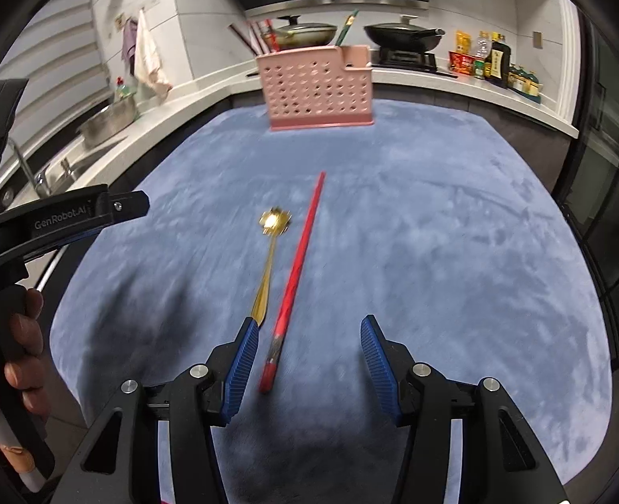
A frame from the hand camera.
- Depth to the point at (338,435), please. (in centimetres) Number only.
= 11.7
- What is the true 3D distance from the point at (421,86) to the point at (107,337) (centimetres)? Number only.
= 89.5
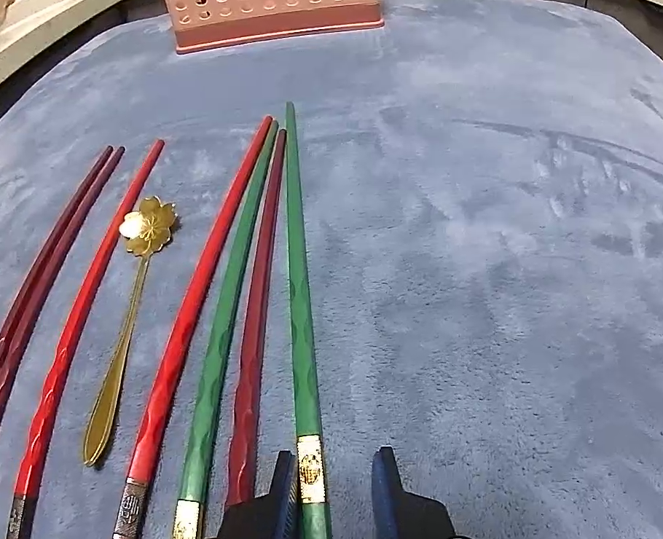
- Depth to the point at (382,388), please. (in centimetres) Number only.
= 13.5
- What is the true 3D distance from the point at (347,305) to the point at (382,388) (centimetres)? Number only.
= 3.4
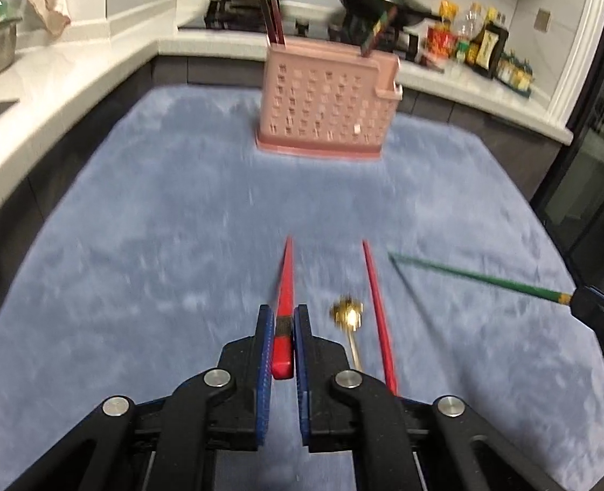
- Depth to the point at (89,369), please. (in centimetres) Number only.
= 20.6
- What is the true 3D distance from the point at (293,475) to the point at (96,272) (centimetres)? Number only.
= 24.1
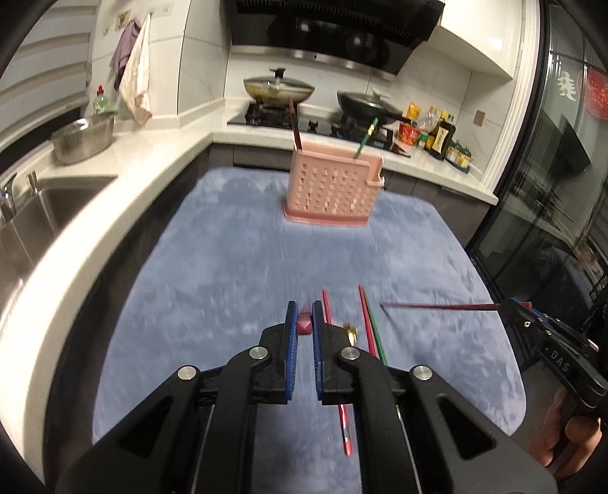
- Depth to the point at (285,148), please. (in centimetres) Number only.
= 75.1
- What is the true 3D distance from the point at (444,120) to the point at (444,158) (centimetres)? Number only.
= 21.4
